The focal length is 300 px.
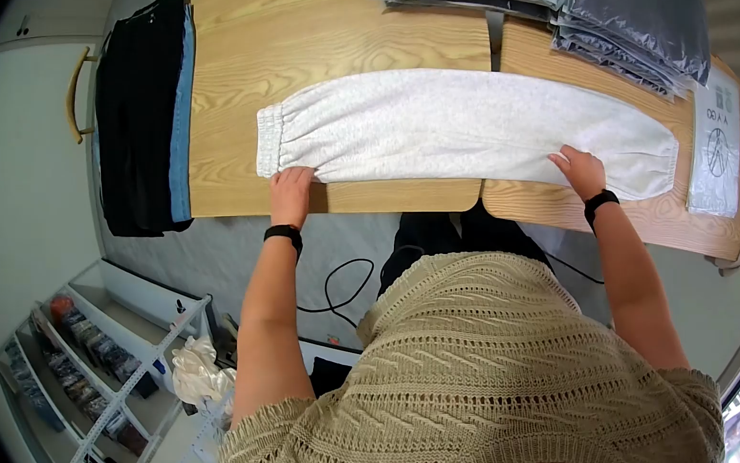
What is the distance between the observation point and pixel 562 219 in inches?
18.60

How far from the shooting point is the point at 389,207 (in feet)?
1.850

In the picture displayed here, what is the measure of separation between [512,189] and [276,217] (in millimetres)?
428

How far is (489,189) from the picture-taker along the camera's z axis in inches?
19.87

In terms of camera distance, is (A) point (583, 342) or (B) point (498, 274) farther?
(B) point (498, 274)

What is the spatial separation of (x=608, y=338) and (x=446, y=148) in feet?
1.230

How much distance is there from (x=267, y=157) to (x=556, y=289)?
0.525m

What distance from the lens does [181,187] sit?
62.2 cm

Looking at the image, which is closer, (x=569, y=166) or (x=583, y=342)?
(x=583, y=342)

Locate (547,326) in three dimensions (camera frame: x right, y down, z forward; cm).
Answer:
(14.5, 8.0, 20.2)

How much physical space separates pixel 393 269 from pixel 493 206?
0.774ft

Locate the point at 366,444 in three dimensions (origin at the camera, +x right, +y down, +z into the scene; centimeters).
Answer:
(-0.6, 13.6, 15.2)

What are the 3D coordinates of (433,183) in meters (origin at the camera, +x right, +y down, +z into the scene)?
(0.115, -0.088, 0.528)

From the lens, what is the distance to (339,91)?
46.2cm

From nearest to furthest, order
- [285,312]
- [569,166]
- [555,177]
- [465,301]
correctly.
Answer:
[465,301] → [285,312] → [569,166] → [555,177]

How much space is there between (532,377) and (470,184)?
16.02 inches

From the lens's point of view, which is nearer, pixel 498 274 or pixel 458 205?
pixel 498 274

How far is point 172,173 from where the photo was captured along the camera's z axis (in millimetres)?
616

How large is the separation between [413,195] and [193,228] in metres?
1.608

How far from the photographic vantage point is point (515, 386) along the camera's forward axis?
163 mm

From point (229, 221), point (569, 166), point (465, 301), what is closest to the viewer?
point (465, 301)

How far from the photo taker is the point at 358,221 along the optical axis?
139.6 cm

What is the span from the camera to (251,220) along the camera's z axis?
1.438 meters
